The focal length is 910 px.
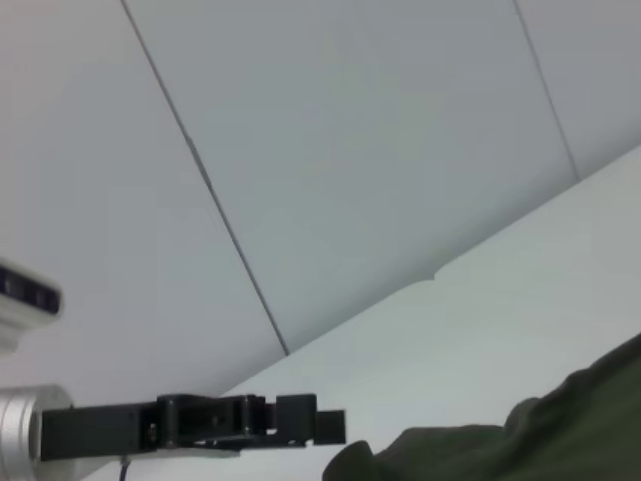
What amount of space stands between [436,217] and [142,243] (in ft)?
1.018

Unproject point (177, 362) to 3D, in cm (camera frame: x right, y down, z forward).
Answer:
(-13.5, 11.5, 86.2)

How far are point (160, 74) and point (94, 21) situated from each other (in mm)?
72

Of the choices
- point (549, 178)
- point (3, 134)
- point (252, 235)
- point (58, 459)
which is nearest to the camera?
point (58, 459)

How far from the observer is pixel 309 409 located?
1.607ft

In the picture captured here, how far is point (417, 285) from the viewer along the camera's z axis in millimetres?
911

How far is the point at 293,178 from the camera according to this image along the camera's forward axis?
887mm

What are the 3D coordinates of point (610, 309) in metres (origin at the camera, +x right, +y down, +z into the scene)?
(0.212, 0.051, 0.675)

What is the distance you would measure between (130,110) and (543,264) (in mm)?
393

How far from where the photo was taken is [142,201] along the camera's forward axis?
0.831m

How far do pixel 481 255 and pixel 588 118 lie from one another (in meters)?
0.232

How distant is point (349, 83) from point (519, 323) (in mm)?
311

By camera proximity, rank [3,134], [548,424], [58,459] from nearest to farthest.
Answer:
[58,459]
[548,424]
[3,134]

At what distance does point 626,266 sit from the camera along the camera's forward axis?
2.411ft

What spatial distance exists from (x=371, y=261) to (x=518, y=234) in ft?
0.489

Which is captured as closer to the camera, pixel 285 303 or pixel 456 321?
pixel 456 321

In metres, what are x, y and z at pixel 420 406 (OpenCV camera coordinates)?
(0.072, 0.120, 0.663)

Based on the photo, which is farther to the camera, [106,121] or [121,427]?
[106,121]

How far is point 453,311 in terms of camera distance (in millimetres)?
803

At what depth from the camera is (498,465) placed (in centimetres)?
52.3

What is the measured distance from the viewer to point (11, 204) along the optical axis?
786 mm

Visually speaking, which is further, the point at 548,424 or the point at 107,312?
the point at 107,312

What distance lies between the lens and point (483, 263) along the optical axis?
88.8cm
